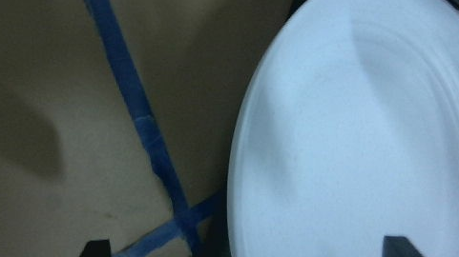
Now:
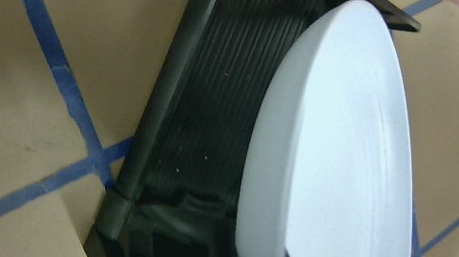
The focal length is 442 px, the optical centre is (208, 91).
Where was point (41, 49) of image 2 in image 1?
[123, 99]
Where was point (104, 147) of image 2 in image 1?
[191, 205]
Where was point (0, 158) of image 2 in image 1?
[78, 228]
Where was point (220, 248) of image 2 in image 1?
on the gripper
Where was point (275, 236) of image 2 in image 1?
moved
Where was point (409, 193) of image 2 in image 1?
out of view
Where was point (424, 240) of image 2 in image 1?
out of view
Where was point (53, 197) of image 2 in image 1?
out of view
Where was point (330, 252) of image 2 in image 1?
out of view
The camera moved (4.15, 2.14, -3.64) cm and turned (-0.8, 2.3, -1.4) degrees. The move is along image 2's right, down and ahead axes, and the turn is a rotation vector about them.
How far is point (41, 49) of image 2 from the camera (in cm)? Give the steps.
In image 1: (123, 99)
Lens distortion: small
Without the rotation = (123, 99) rotated by (0.8, -2.3, 1.4) degrees = (104, 91)
Parallax in x = 104 − 41 = 63 px
Pixels from centre = 104 − 208 = -104 px
Depth = (focal length × move right − pixels from centre × move ahead) ÷ parallax = (442 × 4.15 − (-104) × (-3.64)) ÷ 63 = (1834.3 − 378.56) ÷ 63 = 1455.74 ÷ 63 = 23.1 cm
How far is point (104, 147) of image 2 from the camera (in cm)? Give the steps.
In image 1: (191, 205)
Lens distortion: small
Without the rotation = (191, 205) rotated by (0.8, -2.3, 1.4) degrees = (171, 198)
Parallax in x = 171 − 104 = 67 px
Pixels from centre = 171 − 208 = -37 px
Depth = (focal length × move right − pixels from centre × move ahead) ÷ parallax = (442 × 4.15 − (-37) × (-3.64)) ÷ 67 = (1834.3 − 134.68) ÷ 67 = 1699.62 ÷ 67 = 25.4 cm
